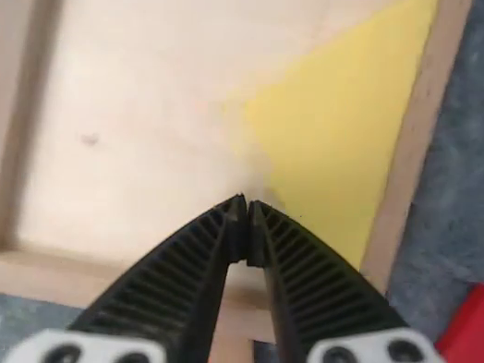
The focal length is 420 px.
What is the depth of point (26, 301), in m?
0.134
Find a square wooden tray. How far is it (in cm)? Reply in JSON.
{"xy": [45, 18], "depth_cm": 12.0}
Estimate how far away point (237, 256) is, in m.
0.114
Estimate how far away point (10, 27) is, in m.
0.120
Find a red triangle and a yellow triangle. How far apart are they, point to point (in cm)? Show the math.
Red triangle: at (472, 339), depth ≈ 14.1 cm
Yellow triangle: at (324, 125), depth ≈ 12.8 cm
Offset in the image plane ≈ 8.8 cm
Depth offset = 14.1 - 12.8 = 1.3 cm
Straight-line distance = √(offset in the image plane² + depth offset²) = √(8.8² + 1.3²) = 8.9 cm
